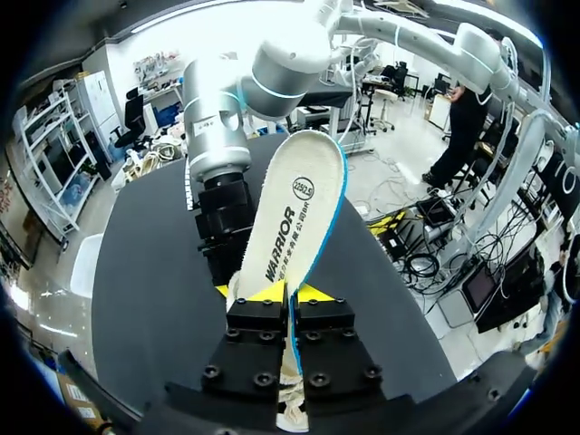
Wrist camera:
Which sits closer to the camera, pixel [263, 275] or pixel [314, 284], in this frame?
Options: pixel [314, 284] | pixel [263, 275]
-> pixel [263, 275]
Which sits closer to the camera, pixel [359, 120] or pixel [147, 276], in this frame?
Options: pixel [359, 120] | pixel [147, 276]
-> pixel [147, 276]
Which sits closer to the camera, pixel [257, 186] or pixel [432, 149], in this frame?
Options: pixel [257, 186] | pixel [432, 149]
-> pixel [257, 186]
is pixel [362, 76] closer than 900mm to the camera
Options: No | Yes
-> No
